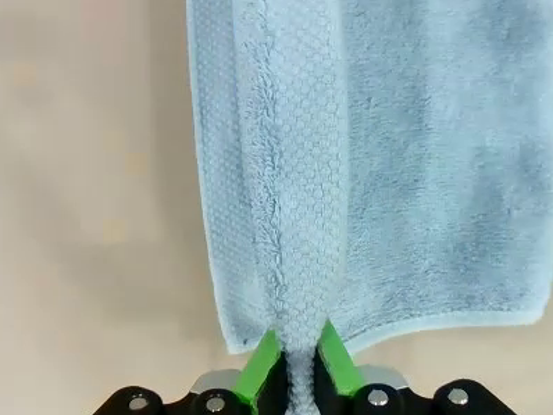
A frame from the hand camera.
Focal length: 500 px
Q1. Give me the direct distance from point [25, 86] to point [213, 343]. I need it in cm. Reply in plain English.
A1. The 3D distance between point [25, 86] and point [213, 343] comes to 13.1cm.

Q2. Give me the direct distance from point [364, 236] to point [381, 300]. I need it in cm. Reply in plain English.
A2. The 3D distance between point [364, 236] and point [381, 300] comes to 2.8cm.

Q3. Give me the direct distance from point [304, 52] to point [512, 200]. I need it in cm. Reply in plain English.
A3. The 3D distance between point [304, 52] and point [512, 200] comes to 11.3cm.

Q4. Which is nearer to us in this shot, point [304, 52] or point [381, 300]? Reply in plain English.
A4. Between point [304, 52] and point [381, 300], the one that comes first in depth is point [304, 52].

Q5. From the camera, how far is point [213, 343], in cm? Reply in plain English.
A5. Point [213, 343] appears at a camera distance of 20.9cm.

